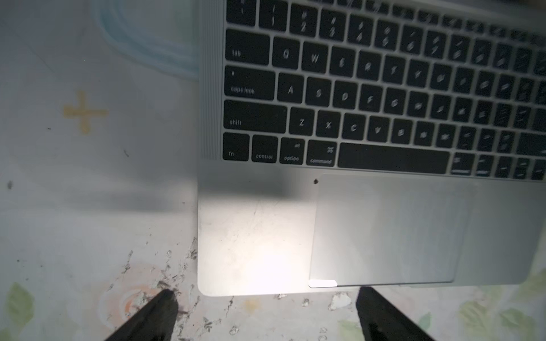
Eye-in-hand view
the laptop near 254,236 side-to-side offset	Left by 1.0 centimetres
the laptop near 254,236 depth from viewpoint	14.3 centimetres
